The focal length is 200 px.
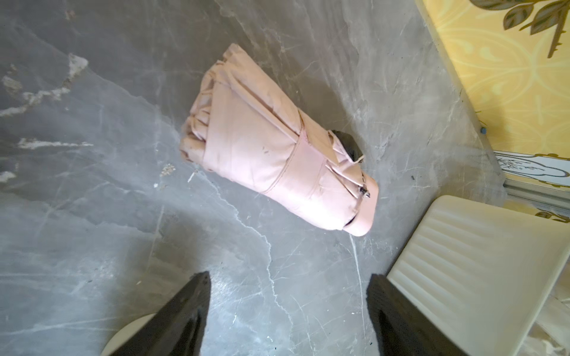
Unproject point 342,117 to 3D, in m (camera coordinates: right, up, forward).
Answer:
(0.056, 0.052, 0.201)

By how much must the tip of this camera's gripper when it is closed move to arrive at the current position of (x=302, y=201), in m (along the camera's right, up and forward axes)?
(0.011, 0.031, 0.044)

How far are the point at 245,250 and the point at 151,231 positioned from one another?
7.8cm

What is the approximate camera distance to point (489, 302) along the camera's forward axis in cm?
21.5

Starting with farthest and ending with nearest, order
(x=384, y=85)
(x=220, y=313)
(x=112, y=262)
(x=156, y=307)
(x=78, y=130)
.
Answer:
1. (x=384, y=85)
2. (x=220, y=313)
3. (x=156, y=307)
4. (x=112, y=262)
5. (x=78, y=130)

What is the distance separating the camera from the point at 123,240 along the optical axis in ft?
0.456

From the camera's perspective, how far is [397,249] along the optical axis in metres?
0.312

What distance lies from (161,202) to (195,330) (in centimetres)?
8.9

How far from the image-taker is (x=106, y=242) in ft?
0.442

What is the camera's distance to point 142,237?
0.144 m

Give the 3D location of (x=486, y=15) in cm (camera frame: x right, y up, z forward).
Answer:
(22.0, 16.2, 21.7)

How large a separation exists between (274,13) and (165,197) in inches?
5.92

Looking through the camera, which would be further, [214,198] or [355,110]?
[355,110]

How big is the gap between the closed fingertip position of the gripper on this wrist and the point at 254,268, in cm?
11.2

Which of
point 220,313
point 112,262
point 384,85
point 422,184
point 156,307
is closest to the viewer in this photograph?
point 112,262

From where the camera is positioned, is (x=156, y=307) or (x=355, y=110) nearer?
(x=156, y=307)

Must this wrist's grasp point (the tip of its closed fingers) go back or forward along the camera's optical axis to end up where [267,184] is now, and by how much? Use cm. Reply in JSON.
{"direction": "forward", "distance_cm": 2.9}

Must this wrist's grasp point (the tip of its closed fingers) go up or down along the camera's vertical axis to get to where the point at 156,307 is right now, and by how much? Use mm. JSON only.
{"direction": "down", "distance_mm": 52}

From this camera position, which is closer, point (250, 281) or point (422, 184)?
point (250, 281)

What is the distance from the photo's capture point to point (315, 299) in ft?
0.820

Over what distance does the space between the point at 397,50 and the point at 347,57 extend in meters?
0.071

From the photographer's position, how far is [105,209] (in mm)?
130

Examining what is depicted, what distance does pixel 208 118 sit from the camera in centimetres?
10.6

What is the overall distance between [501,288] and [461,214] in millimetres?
91

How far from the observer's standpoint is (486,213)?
0.862ft

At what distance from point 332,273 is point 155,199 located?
215 millimetres

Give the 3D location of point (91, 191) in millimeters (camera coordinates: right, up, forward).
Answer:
(-122, -11, 125)
